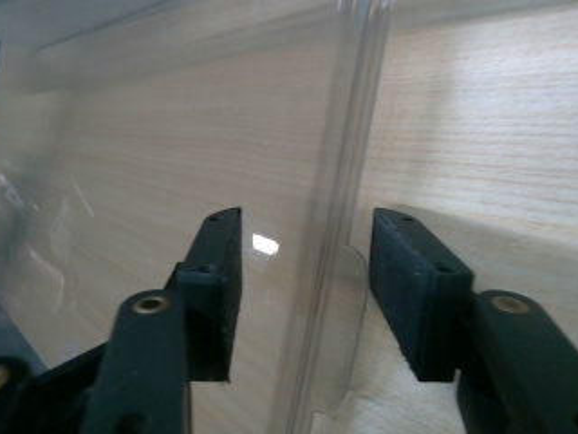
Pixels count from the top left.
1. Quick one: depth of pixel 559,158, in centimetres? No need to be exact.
9 centimetres
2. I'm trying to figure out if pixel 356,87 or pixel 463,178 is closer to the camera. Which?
Pixel 463,178
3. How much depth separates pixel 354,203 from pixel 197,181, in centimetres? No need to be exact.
5 centimetres
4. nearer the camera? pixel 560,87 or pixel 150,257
Pixel 560,87
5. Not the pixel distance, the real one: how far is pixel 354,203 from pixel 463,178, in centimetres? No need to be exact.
3 centimetres
